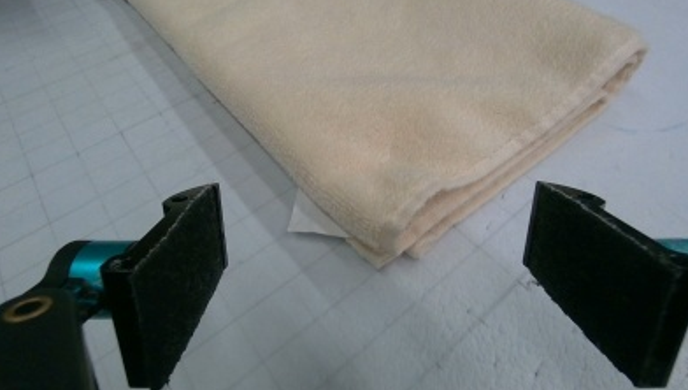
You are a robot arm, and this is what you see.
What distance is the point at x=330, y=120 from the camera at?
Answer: 17.1 cm
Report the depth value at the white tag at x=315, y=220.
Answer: 16.7 cm
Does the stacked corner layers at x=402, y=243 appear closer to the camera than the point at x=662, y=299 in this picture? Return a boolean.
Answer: false
